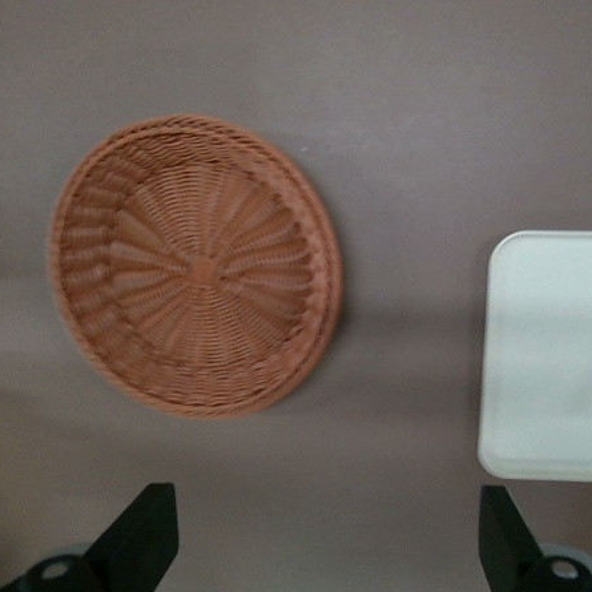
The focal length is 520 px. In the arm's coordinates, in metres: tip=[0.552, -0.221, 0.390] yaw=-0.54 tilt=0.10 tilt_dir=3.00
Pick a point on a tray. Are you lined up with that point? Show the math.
Tray: at (554, 399)
Going straight down, the gripper lands at: (390, 301)
Error right in the image: about 0.174 m
Error up in the image: about -0.105 m
Image right, in the arm's axes = (cos(yaw), sin(yaw)) = (cos(-0.54), sin(-0.54)) = (0.858, -0.514)
Image up, in the arm's axes = (-sin(yaw), cos(yaw)) = (0.514, 0.858)
Move = error right * image right + error up * image up = 0.174 * (0.858, -0.514) + (-0.105) * (0.514, 0.858) = (0.095, -0.180) m
Target = tip + move = (0.552, -0.221) + (0.095, -0.180) = (0.647, -0.401) m
Distance to move = sqrt(0.095^2 + (-0.180)^2) = 0.204 m
Lined up (within 0.02 m)? 0.204 >= 0.02, so no
